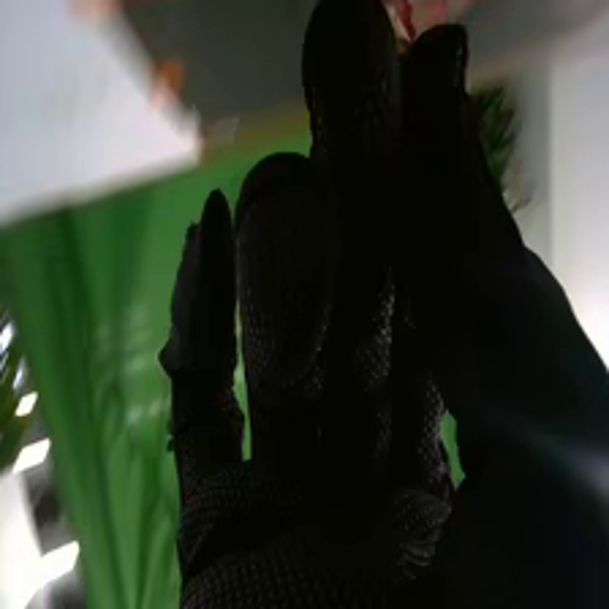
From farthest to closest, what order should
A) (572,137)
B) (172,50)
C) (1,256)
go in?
(572,137)
(1,256)
(172,50)

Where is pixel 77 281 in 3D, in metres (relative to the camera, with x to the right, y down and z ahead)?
(-0.886, -0.046, 1.172)

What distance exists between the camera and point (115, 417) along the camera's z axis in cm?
124.8

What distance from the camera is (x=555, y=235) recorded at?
2143mm

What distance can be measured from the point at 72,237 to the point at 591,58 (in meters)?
3.14

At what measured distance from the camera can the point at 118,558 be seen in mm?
1302

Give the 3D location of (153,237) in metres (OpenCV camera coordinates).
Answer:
(-0.619, -0.146, 1.231)

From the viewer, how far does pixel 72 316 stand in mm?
1176

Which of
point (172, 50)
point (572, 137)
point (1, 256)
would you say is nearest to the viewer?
point (172, 50)

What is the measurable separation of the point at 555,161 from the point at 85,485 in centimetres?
302.7

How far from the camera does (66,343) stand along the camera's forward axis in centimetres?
117.7

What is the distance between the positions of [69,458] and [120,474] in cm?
18.7

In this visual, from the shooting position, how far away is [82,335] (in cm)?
119.1

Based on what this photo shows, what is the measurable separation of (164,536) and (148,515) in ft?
0.30

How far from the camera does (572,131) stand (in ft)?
7.09

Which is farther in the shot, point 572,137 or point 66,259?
point 572,137

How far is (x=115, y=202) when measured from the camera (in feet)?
3.89

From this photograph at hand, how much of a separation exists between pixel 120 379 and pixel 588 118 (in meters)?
2.98

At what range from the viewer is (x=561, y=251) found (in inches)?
83.33

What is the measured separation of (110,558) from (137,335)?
0.56 metres

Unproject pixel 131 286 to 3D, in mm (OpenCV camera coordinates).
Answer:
(-704, -35, 1225)

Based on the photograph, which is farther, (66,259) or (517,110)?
(517,110)

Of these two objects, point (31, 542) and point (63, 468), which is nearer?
point (63, 468)
